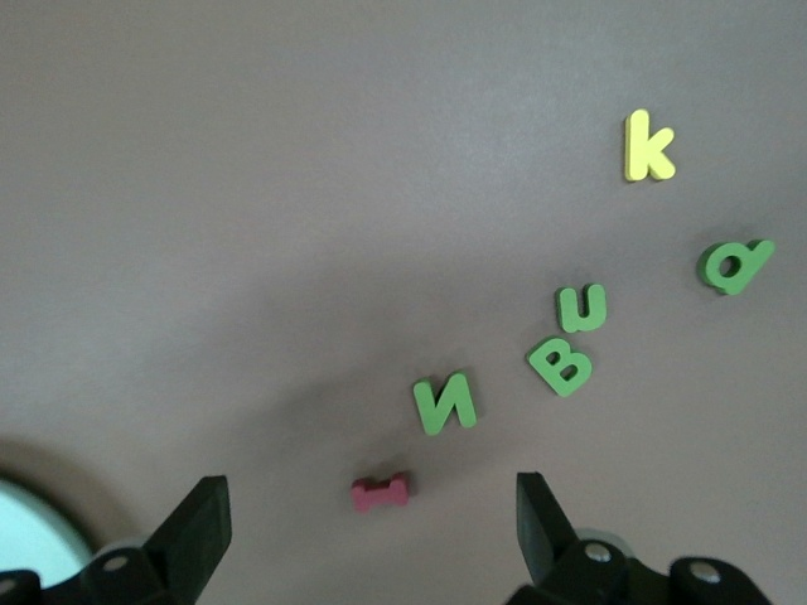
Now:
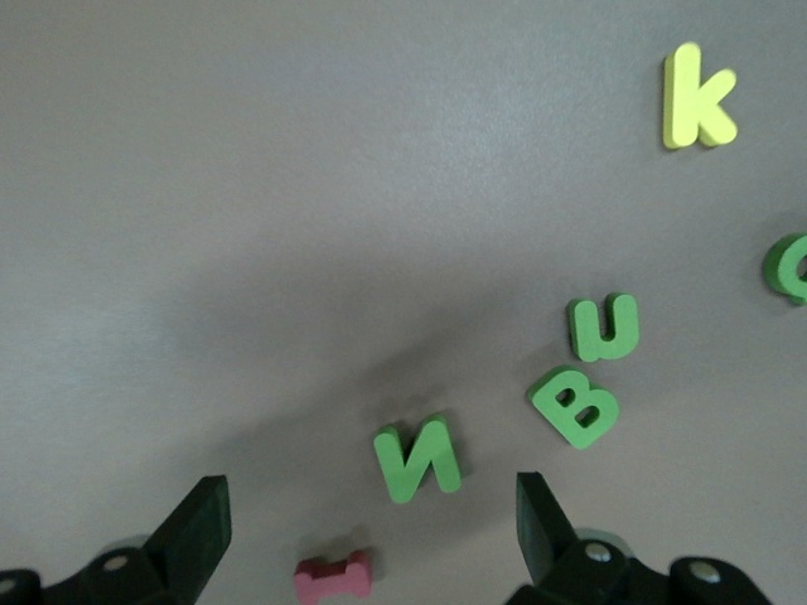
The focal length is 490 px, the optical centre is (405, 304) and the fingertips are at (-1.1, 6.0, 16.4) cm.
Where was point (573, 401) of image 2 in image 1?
[558, 361]
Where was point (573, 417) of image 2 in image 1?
[558, 373]
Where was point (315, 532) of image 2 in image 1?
[367, 458]
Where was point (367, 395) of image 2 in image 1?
[406, 356]
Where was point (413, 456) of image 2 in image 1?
[441, 401]
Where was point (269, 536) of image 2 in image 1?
[332, 460]
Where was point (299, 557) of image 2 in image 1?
[354, 477]
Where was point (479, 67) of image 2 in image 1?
[494, 122]
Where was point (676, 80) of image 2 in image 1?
[632, 134]
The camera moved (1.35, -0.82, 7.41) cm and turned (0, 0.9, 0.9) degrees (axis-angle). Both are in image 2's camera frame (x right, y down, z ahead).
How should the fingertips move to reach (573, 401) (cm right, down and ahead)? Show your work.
In image 1: (558, 361)
Lens distortion: small
Without the rotation = (558, 361) rotated by (0, -0.9, -0.9) degrees = (550, 358)
Disparity in y = 358 - 401 = -43 px
Pixels from centre = 358 - 304 = 54 px
Depth = (focal length × move down - pixels from centre × move ahead) / disparity = (490 × (-0.82) - 54 × 7.41) / (-43) = (-401.8 - 400.14) / (-43) = -801.94 / (-43) = 18.6 cm
Right of the camera = (x - centre x) × depth / focal length = (573 - 405) × 18.6 / 490 = 6.4 cm
Down from the camera = (y - centre y) × depth / focal length = (401 - 304) × 18.6 / 490 = 3.7 cm
Offset = (right, down, depth) - fingertips = (6.4, 3.7, 18.6) - (-1.1, 6.0, 16.4) = (7.5, -2.3, 2.2) cm
Would the fingertips close on that exact spot? no
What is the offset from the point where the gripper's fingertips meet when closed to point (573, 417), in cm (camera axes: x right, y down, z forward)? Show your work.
In image 1: (558, 373)
Lens distortion: small
Without the rotation = (558, 373) rotated by (0, -0.9, -0.9) degrees = (551, 370)
Disparity in y = 370 - 417 = -47 px
Pixels from centre = 370 - 304 = 66 px
Depth = (focal length × move down - pixels from centre × move ahead) / disparity = (490 × (-0.82) - 66 × 7.41) / (-47) = (-401.8 - 489.06) / (-47) = -890.86 / (-47) = 19.0 cm
Right of the camera = (x - centre x) × depth / focal length = (573 - 405) × 19.0 / 490 = 6.5 cm
Down from the camera = (y - centre y) × depth / focal length = (417 - 304) × 19.0 / 490 = 4.4 cm
Offset = (right, down, depth) - fingertips = (6.5, 4.4, 19.0) - (-1.1, 6.0, 16.4) = (7.6, -1.6, 2.6) cm
Would the fingertips close on that exact spot? no
